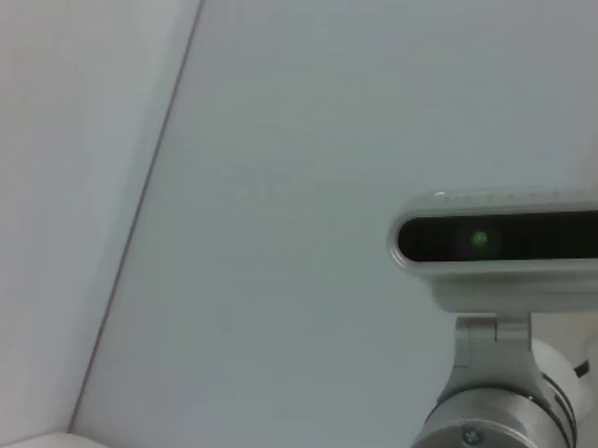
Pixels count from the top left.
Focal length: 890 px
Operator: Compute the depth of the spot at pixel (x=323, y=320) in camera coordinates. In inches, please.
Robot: About 32.6 in from the camera.
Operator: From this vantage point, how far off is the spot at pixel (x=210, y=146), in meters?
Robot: That's 0.867 m.
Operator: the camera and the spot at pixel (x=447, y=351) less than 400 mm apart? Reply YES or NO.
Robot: NO.
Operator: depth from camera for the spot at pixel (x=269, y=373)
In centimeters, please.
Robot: Its depth is about 83.9 cm.
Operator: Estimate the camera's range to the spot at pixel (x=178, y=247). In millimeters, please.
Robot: I'd say 869 mm.
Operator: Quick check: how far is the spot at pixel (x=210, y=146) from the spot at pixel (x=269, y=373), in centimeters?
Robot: They're about 22.6 cm apart.
